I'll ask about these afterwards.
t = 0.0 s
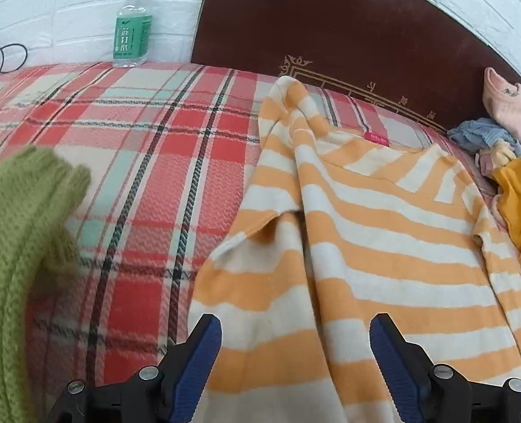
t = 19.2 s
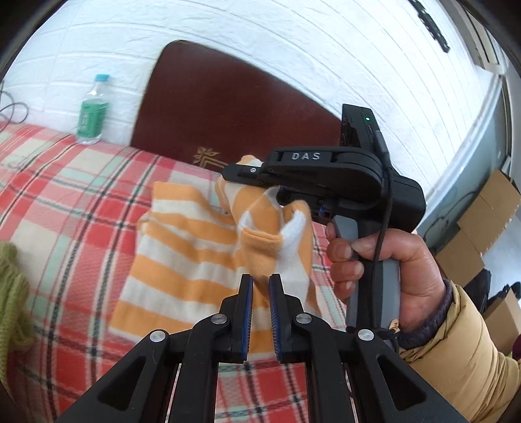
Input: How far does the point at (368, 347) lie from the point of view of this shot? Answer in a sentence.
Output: The depth is 5.7 centimeters.
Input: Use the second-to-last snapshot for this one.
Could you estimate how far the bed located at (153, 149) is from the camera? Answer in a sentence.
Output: I'd estimate 24.2 centimeters.
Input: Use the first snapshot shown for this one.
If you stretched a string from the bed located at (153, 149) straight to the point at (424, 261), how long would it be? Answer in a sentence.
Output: I get 27.3 centimeters.
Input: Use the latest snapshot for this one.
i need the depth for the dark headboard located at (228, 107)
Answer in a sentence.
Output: I'd say 36.1 centimeters.
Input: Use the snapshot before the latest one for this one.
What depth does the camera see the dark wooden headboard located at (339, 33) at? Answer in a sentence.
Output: I'd say 37.6 centimeters.
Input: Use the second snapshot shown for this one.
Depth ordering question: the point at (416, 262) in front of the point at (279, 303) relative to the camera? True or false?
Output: False.
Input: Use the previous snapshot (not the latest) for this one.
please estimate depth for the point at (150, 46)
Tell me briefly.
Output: Maybe 40.3 centimeters.
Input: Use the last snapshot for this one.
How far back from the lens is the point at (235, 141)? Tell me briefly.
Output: Maybe 41.8 centimeters.
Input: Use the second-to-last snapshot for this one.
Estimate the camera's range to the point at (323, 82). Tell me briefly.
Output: Estimated at 44.4 centimeters.
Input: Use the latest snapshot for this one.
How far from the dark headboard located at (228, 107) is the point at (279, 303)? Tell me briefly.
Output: Best guess: 40.1 centimeters.
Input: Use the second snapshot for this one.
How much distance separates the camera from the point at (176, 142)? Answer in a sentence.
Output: The camera is 38.8 centimeters from the point at (176, 142).
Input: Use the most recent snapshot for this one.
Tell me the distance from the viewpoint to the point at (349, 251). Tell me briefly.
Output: 13.8 centimeters, roughly.
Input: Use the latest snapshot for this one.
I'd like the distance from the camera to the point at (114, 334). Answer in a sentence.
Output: It's about 12.8 centimeters away.
